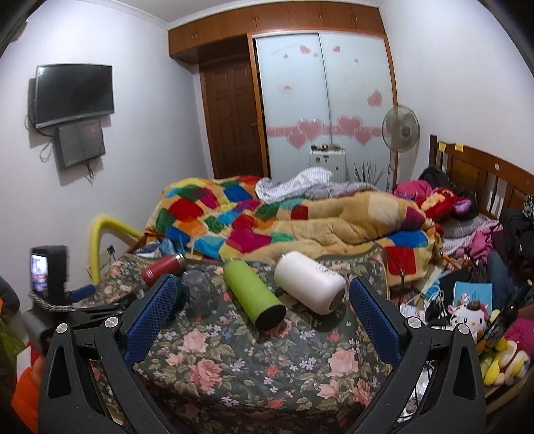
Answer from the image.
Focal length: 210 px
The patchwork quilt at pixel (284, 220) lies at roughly 873 mm from the camera.
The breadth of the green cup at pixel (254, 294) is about 62 mm.
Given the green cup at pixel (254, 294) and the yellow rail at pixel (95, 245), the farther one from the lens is the yellow rail.
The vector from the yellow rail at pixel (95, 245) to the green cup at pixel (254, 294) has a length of 1323 mm.
